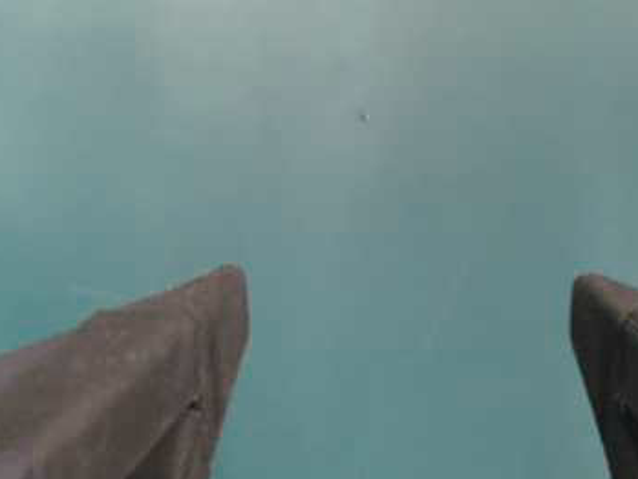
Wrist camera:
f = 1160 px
(1) Which one is closer up, the spot at (148, 31) or the spot at (172, 355)?
1: the spot at (172, 355)
2: the spot at (148, 31)
Solution: 1
(2) Work out how far the spot at (437, 289) is from the camera's viewpoint.
1: 26.7cm
2: 16.8cm
Solution: 1
(3) how far is the spot at (618, 295) from the spot at (613, 105) in real life
1: 14.9cm
2: 3.8cm
3: 1.9cm
4: 7.5cm
Solution: 1
(4) The spot at (613, 105) is how far from the camera?
1: 28.3cm
2: 3.9cm
3: 14.7cm
4: 7.6cm
Solution: 1
(5) Does the spot at (618, 295) appear closer to the camera than the spot at (183, 117) in this picture?
1: Yes
2: No
Solution: 1
